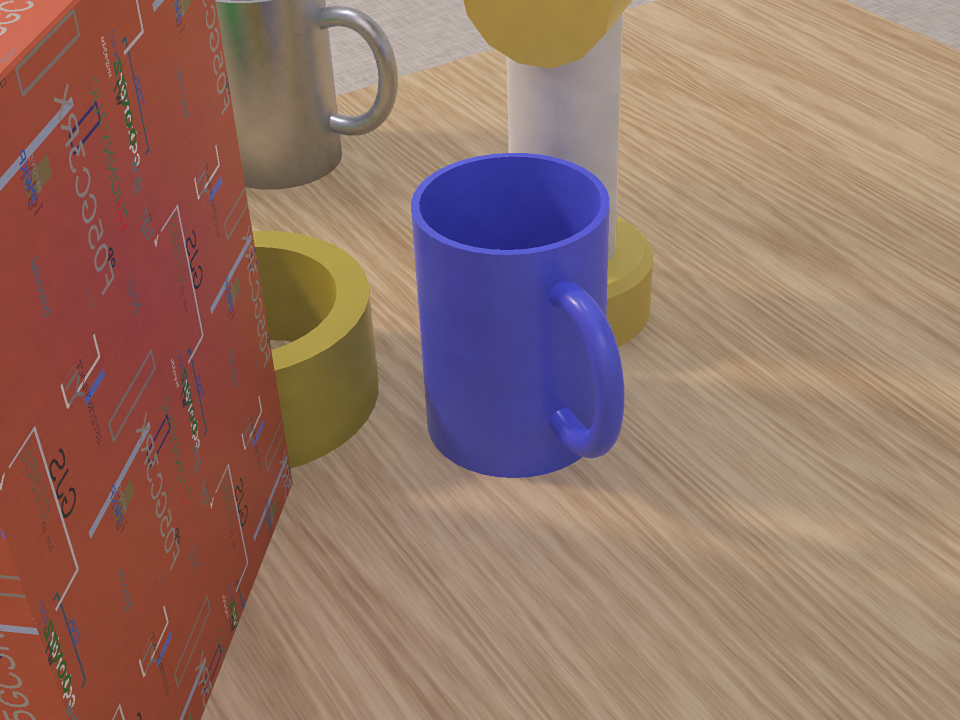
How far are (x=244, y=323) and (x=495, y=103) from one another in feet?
1.169

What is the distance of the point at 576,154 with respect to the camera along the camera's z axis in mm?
524

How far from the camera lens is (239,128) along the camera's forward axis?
0.674m

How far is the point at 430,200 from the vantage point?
1.621 ft

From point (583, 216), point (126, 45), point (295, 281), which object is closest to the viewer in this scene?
point (126, 45)

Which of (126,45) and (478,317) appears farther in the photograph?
(478,317)

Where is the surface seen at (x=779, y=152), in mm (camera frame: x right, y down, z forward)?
(157, -109, 705)

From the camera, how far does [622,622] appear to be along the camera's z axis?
45.2 cm

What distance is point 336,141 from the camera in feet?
2.308

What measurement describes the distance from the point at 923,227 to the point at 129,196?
42.4cm

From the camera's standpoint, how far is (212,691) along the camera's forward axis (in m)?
0.435

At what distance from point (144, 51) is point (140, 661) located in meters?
0.165

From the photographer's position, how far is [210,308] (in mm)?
409

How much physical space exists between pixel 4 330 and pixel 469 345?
21.6cm

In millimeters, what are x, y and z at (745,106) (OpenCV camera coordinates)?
(147, -141, 748)

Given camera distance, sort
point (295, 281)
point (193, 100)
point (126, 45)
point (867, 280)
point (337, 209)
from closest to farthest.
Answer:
point (126, 45), point (193, 100), point (295, 281), point (867, 280), point (337, 209)

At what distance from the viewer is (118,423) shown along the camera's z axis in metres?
0.346

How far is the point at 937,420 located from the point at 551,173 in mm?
181

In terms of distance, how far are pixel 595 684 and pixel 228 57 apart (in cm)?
36.8

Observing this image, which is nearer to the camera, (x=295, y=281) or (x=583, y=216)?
(x=583, y=216)

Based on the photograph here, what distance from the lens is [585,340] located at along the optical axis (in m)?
0.449

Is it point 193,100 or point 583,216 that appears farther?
point 583,216

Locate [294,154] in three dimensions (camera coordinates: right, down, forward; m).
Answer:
(-0.094, -0.104, 0.683)
